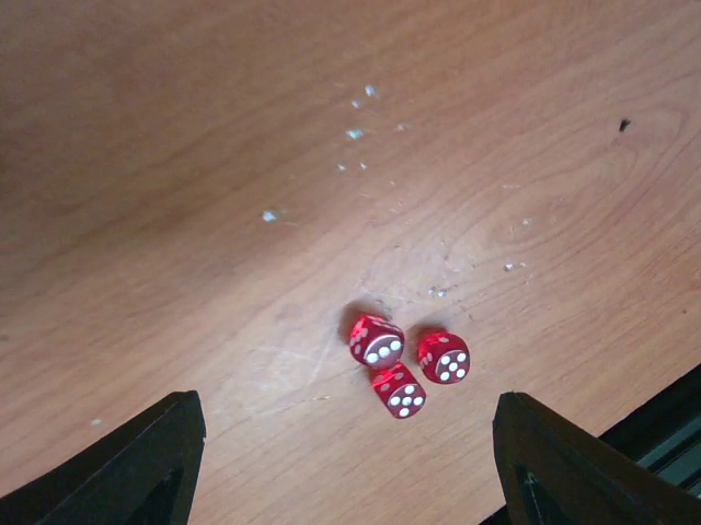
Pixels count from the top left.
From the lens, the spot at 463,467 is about 203 mm away.
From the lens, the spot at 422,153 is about 159 mm away.
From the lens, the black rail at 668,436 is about 238 mm away.
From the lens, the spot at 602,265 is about 197 mm away.
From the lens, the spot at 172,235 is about 142 mm away.
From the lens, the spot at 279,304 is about 158 mm away.
